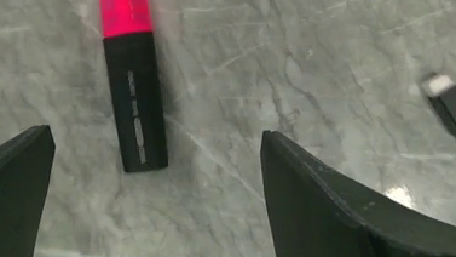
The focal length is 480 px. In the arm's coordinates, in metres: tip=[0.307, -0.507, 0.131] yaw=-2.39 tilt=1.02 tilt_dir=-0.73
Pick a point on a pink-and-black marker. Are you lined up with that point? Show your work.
Pink-and-black marker: at (126, 22)
Going straight down, the gripper lands at: (193, 142)
Gap right in the picture ≈ -0.035 m
Gap up in the picture ≈ 0.063 m
Picture right, in the arm's axes = (cos(yaw), sin(yaw)) = (cos(-2.39), sin(-2.39)) = (-0.731, -0.683)
Picture up, in the arm's axes = (-sin(yaw), cos(yaw)) = (0.683, -0.731)
Move = gap right * picture right + gap up * picture up = -0.035 * (-0.731, -0.683) + 0.063 * (0.683, -0.731) = (0.069, -0.022) m
Target = tip + move = (0.307, -0.507) + (0.069, -0.022) = (0.376, -0.529) m
Distance to move = sqrt(0.069^2 + (-0.022)^2) = 0.072 m
Lined up (within 0.02 m)? 0.072 >= 0.02, so no
